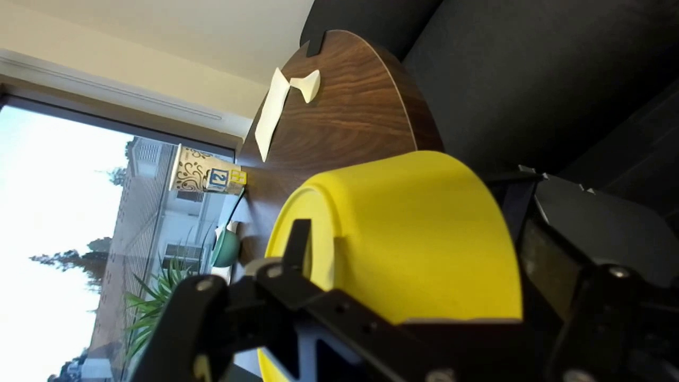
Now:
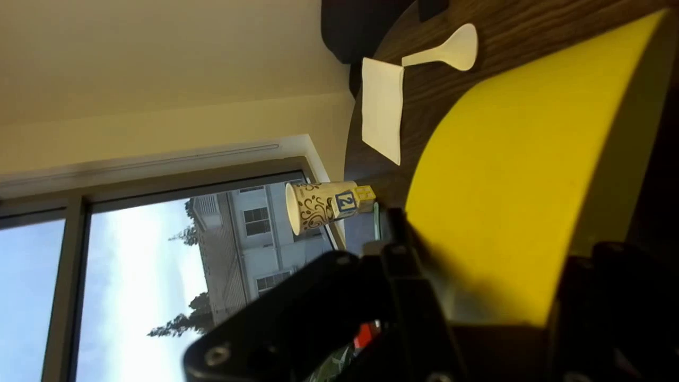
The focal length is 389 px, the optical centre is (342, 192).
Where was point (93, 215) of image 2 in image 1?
[6, 107]
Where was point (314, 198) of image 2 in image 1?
[195, 165]
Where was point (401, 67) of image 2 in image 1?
[289, 84]
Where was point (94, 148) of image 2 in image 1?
[35, 45]
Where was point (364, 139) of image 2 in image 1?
[255, 132]
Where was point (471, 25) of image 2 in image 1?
[318, 72]
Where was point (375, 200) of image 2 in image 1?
[244, 186]
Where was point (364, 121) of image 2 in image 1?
[260, 118]
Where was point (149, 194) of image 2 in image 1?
[74, 111]
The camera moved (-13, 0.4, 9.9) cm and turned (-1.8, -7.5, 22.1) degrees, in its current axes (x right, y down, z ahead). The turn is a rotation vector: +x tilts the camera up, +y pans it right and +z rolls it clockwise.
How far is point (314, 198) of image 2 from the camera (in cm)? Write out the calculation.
In image 1: (195, 165)
Lens distortion: small
With the camera's turn undone = (195, 165) rotated by (1.8, 7.5, -22.1) degrees = (248, 200)
Disparity in x = 248 - 314 = -66 px
Pixels from centre = 248 - 342 = -94 px
Depth = (focal length * move right - pixels from centre * move ahead) / disparity = (389 * (-13) - (-94) * 9.9) / (-66) = (-5057 - (-930.6)) / (-66) = -4126.4 / (-66) = 62.5 cm
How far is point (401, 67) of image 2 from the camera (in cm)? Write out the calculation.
In image 1: (289, 84)
Lens distortion: small
With the camera's turn undone = (289, 84) rotated by (1.8, 7.5, -22.1) degrees = (300, 91)
Disparity in x = 300 - 401 = -101 px
Pixels from centre = 300 - 342 = -42 px
Depth = (focal length * move right - pixels from centre * move ahead) / disparity = (389 * (-13) - (-42) * 9.9) / (-101) = (-5057 - (-415.8)) / (-101) = -4641.2 / (-101) = 46.0 cm
